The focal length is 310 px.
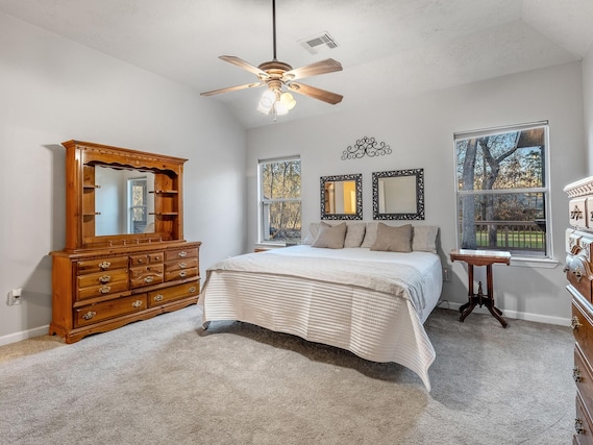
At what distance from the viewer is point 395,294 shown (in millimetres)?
2183

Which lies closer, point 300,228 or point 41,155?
point 41,155

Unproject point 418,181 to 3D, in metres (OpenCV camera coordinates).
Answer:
(1.57, -0.52, 4.13)

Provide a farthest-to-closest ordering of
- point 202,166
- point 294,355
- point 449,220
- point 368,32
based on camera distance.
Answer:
1. point 202,166
2. point 449,220
3. point 368,32
4. point 294,355

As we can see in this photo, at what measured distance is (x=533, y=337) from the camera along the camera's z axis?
3017mm

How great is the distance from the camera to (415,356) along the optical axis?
2076 mm

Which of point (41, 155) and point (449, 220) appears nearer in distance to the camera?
point (41, 155)

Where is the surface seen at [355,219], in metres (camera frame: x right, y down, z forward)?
(0.85, -0.05, 4.58)

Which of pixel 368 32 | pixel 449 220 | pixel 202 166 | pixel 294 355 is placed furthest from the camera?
pixel 202 166

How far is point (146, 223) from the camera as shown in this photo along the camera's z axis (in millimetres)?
3866

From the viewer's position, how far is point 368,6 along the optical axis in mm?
2807

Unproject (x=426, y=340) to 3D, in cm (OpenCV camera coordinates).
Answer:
(83, 76, 206)

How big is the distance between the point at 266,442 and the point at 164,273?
8.28 feet

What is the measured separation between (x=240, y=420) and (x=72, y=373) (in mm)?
1407

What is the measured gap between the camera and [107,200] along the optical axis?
3433 millimetres

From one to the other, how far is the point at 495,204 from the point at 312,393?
10.5 feet

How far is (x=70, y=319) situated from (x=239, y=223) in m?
2.96

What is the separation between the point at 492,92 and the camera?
3.70m

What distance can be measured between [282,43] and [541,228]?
3491 mm

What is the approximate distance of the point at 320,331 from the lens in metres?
2.47

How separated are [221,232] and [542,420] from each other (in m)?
4.22

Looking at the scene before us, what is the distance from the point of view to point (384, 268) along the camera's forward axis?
2560mm

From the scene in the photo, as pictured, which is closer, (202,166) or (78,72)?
(78,72)
